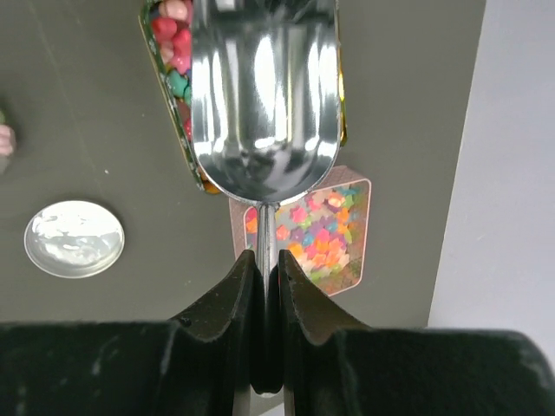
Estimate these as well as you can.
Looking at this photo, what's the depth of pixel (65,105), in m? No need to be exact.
0.29

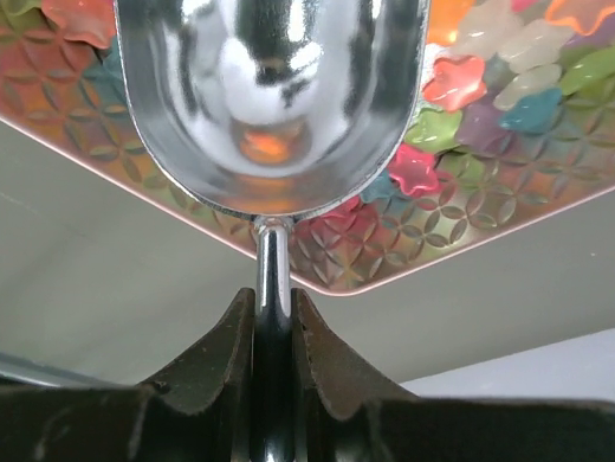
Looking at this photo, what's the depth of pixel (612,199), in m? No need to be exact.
0.23

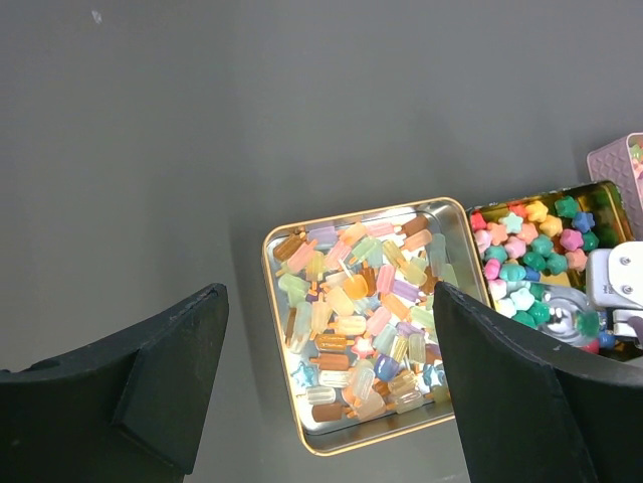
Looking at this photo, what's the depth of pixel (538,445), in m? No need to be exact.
0.07

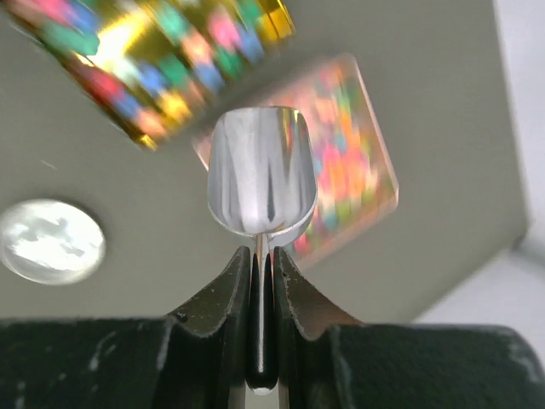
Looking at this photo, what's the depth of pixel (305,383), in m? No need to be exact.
0.06

